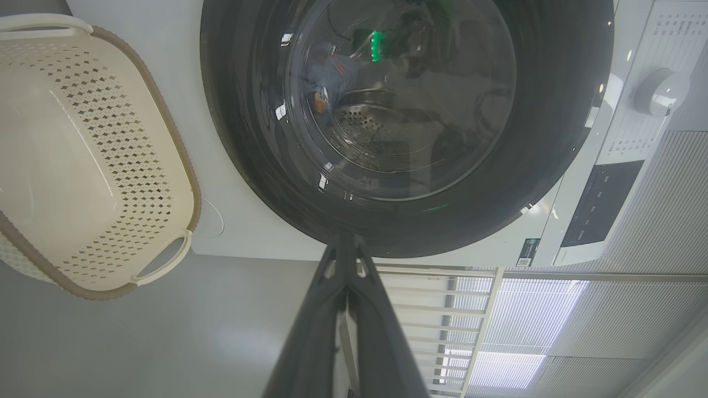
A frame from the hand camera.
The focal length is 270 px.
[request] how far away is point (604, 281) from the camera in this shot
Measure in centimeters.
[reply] About 69.2 centimeters.
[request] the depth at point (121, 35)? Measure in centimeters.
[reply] About 34.8 centimeters.
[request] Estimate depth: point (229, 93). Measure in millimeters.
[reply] About 343 millimeters.
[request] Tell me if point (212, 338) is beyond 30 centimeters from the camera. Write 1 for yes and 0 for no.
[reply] 1
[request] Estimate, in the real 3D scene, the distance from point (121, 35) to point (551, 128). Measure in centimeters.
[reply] About 57.5 centimeters.
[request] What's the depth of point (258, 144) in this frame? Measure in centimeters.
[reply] About 37.6 centimeters.
